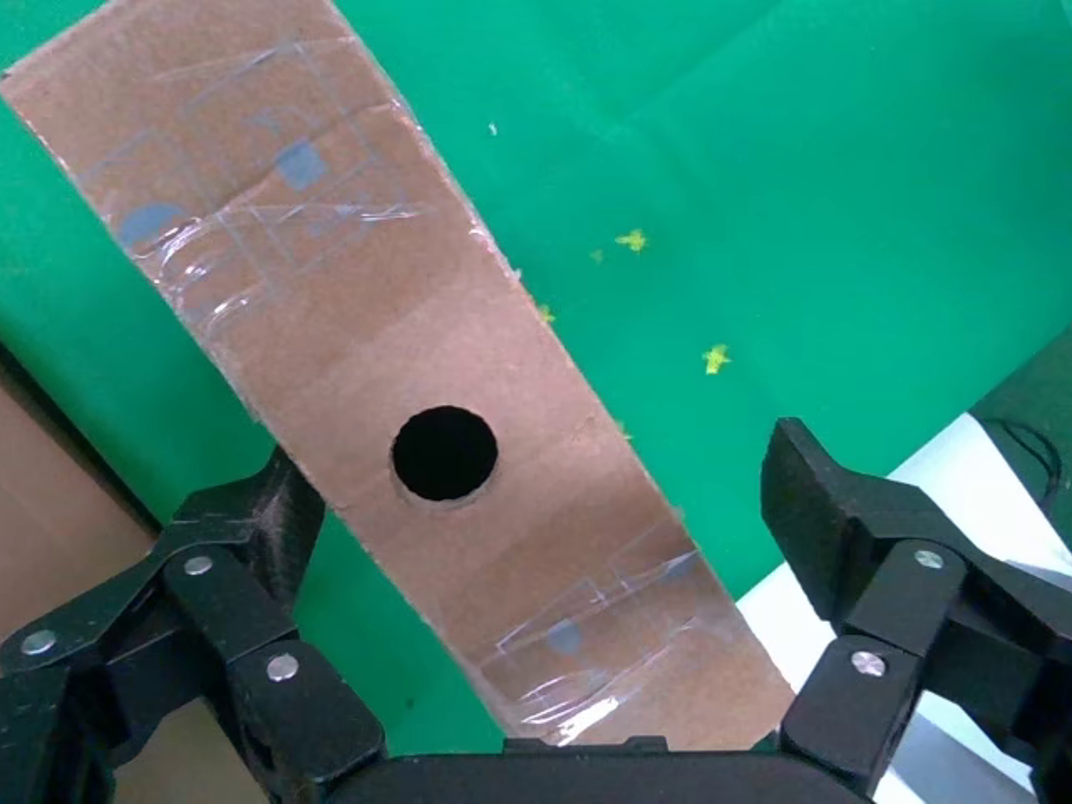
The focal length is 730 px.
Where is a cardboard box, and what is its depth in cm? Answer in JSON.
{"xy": [215, 109], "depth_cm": 11.7}
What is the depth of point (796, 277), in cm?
41.4
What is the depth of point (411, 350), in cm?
12.9
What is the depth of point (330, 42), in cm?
11.8
